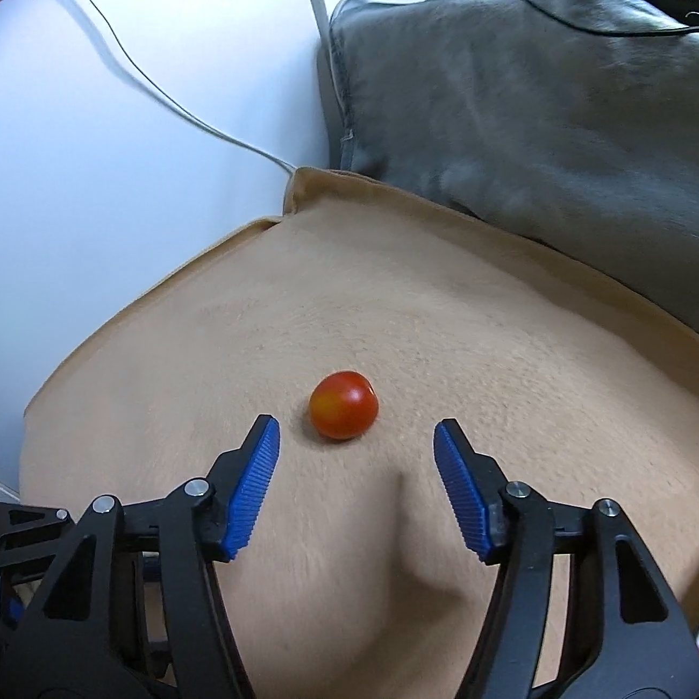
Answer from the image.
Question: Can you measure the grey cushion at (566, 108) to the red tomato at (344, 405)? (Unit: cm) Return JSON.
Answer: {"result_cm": 19.7}

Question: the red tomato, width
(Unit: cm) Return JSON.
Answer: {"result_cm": 3.3}

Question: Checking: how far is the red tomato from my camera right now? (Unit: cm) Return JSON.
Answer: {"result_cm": 14.3}

